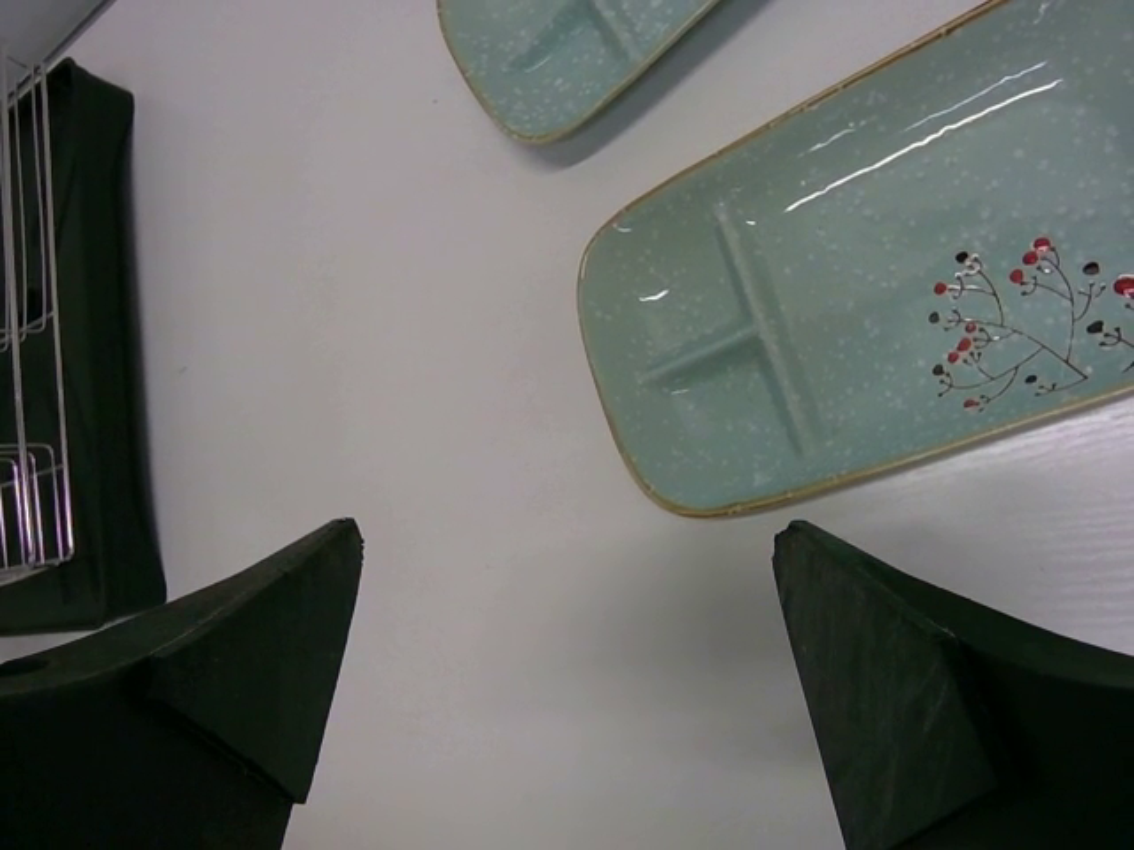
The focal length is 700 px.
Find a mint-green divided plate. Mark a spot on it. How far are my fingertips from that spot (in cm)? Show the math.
Where the fingertips would meet: pixel (566, 535), depth ≈ 14.9 cm
Mint-green divided plate: pixel (888, 282), depth ≈ 25.3 cm
Ahead = object depth - fingertip depth = 25.3 - 14.9 = 10.4 cm
Right of the fingertips ≈ 11.6 cm
Down from the fingertips ≈ -7.7 cm
Total distance = √(ahead² + right² + down²) = √(10.4² + 11.6² + (-7.7)²) = 17.4 cm
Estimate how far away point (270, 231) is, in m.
0.447
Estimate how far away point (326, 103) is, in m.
0.424
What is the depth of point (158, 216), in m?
0.515
